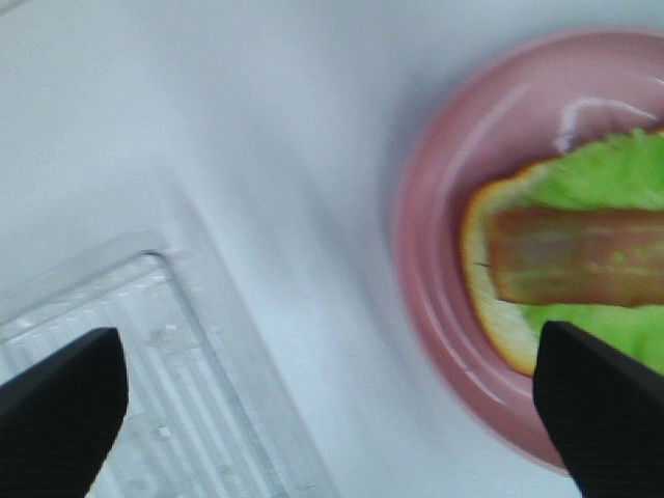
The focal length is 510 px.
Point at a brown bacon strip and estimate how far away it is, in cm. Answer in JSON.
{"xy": [550, 254], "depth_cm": 23.5}
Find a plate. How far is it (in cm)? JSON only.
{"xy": [573, 87], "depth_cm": 25.3}
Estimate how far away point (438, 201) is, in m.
0.262
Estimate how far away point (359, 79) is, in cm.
26.8
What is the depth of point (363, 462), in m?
0.277
